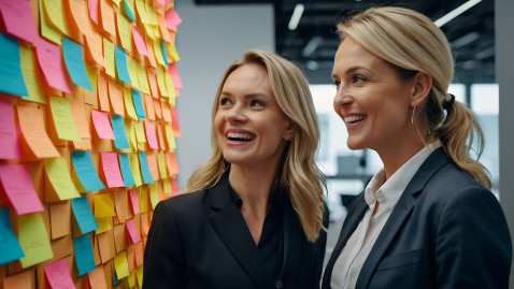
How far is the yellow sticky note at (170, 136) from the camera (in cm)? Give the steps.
Edge pixels: (166, 124), (173, 150)
Actual size: about 12.6 cm
Size in the image = sqrt((173 - 166)^2 + (150 - 124)^2) = 27 px
Focal length: about 450 px
Depth = focal length * actual size / size in the image = 450 * 12.6 / 27 = 210.0 cm
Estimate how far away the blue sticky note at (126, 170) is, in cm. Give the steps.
Edge pixels: (121, 153), (130, 186)
Actual size: about 11.5 cm
Size in the image = sqrt((130 - 121)^2 + (186 - 153)^2) = 34 px
Depth = focal length * actual size / size in the image = 450 * 11.5 / 34 = 152.2 cm
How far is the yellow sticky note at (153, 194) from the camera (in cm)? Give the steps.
Edge pixels: (149, 184), (153, 209)
Actual size: about 10.5 cm
Size in the image = sqrt((153 - 149)^2 + (209 - 184)^2) = 25 px
Depth = focal length * actual size / size in the image = 450 * 10.5 / 25 = 189.0 cm
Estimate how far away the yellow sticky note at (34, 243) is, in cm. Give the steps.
Edge pixels: (25, 215), (37, 264)
Actual size: about 10.8 cm
Size in the image = sqrt((37 - 25)^2 + (264 - 215)^2) = 50 px
Depth = focal length * actual size / size in the image = 450 * 10.8 / 50 = 97.2 cm
